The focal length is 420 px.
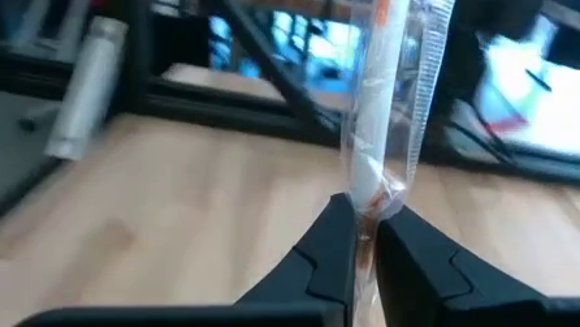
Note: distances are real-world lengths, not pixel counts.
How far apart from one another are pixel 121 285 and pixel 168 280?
0.03 m

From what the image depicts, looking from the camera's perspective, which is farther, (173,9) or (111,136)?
(173,9)

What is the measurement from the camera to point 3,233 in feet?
1.06

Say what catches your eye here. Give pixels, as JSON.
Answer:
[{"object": "wrapped toothbrush", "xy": [392, 57]}]

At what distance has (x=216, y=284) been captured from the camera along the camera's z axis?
307 mm

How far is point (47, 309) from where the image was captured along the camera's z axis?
0.937ft

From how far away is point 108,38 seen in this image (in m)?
0.45

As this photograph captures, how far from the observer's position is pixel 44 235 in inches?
12.85

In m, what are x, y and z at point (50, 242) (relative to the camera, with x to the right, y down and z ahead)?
(-0.170, 0.056, 0.321)

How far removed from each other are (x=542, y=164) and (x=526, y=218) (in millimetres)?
115

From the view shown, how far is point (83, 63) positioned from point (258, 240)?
0.856 feet

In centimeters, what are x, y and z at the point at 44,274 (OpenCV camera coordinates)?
(-16.0, 7.2, 29.6)

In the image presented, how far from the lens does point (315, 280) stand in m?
0.06

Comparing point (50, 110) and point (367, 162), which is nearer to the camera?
point (367, 162)

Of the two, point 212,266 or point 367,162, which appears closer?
point 367,162

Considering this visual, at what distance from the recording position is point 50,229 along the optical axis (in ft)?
1.09

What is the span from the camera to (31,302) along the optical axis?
10.90 inches

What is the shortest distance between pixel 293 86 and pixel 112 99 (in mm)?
199
